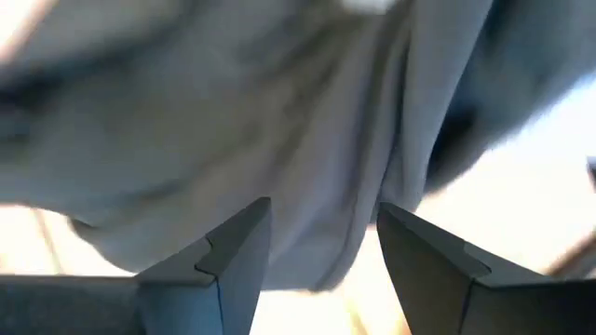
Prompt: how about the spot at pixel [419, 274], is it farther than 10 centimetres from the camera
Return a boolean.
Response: False

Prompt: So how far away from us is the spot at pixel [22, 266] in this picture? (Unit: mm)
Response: Somewhere near 237 millimetres.

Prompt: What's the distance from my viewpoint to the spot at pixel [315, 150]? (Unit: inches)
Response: Somewhere near 8.1 inches.

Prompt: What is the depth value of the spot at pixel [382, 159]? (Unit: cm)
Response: Around 20.5 centimetres.

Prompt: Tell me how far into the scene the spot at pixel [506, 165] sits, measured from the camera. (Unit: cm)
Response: Roughly 37.6 centimetres from the viewpoint.

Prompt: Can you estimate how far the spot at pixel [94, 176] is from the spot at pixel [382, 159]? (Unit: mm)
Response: ~192 millimetres

